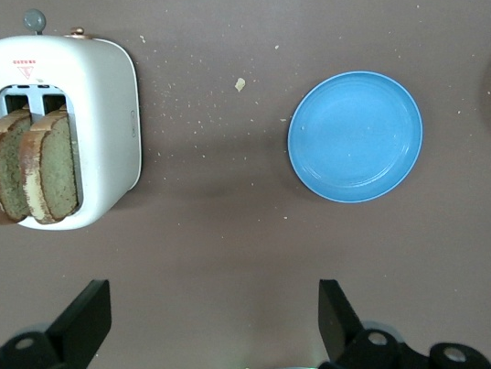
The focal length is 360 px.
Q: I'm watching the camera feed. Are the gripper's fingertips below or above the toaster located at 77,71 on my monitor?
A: below
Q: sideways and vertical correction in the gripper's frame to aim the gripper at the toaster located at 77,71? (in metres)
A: 0.160 left / 0.129 up
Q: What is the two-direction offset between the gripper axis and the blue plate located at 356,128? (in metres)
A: 0.189 right / 0.066 up
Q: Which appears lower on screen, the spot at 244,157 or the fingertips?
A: the fingertips
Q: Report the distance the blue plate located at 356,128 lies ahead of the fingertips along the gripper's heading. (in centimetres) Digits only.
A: 38.0
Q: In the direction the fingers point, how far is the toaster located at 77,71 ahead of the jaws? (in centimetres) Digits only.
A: 22.1
